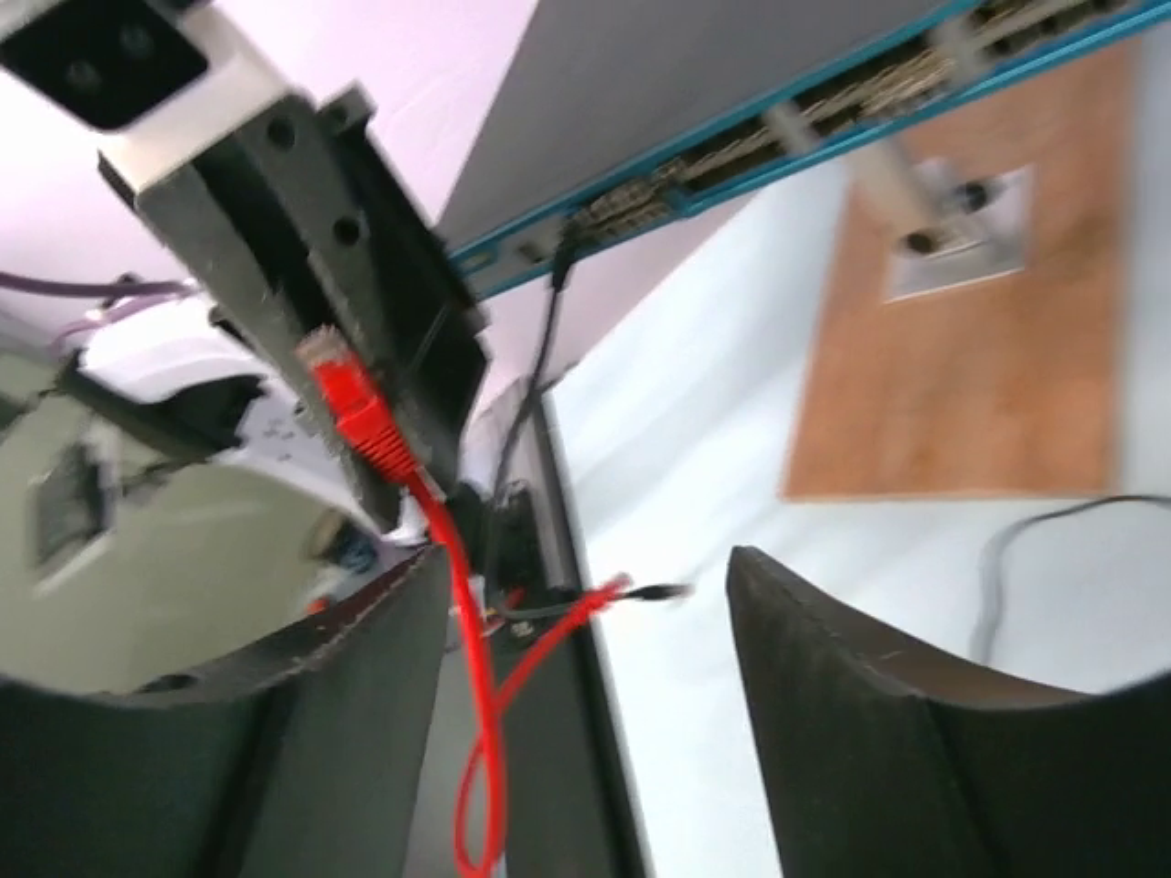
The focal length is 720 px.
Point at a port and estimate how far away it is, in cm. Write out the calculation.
Pixel: (908, 74)
Edges: (864, 63), (890, 115)
Apparent size = √((890 − 864)² + (115 − 63)²) = 58 px
Real size ≈ 2.1 cm
Distance from the camera = focal length × real size / apparent size = 720 × 2.1 / 58 = 26.1 cm
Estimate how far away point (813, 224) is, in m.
0.696
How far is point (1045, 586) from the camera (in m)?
0.413
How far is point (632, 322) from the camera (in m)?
0.840
